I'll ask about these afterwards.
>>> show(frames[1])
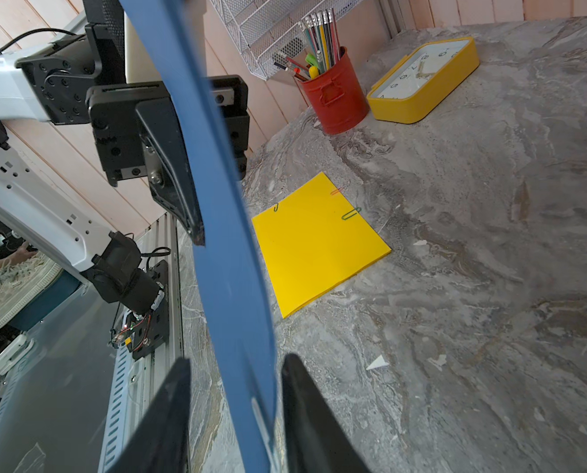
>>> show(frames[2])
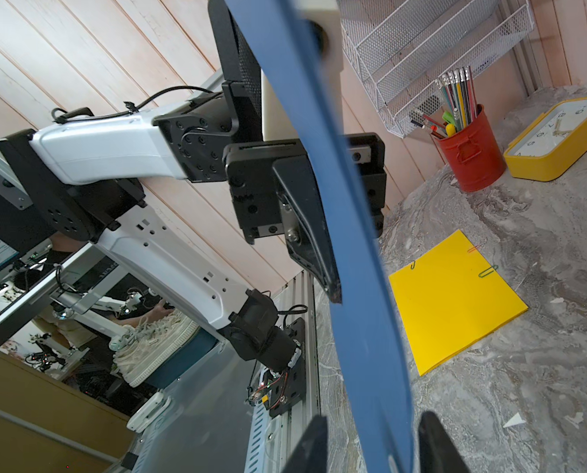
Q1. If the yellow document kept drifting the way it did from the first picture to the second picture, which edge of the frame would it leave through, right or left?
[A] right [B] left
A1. A

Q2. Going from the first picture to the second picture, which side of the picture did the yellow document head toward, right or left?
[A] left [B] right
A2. B

